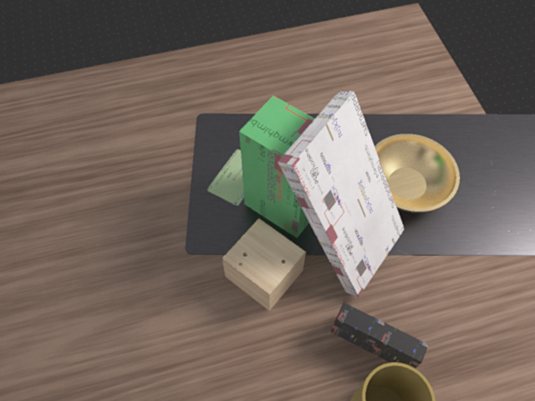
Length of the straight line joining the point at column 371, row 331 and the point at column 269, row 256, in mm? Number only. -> 151
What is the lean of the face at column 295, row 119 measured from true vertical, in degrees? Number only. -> 90
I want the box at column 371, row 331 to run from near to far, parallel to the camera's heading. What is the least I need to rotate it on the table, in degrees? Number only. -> 62
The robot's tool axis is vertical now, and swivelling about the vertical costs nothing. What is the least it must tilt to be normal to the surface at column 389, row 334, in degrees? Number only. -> 0
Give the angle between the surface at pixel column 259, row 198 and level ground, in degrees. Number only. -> 90
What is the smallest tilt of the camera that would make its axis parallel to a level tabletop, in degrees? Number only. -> 60
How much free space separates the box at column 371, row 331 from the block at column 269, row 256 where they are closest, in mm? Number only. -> 74
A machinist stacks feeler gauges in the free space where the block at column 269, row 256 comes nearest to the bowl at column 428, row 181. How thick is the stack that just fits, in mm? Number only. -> 143
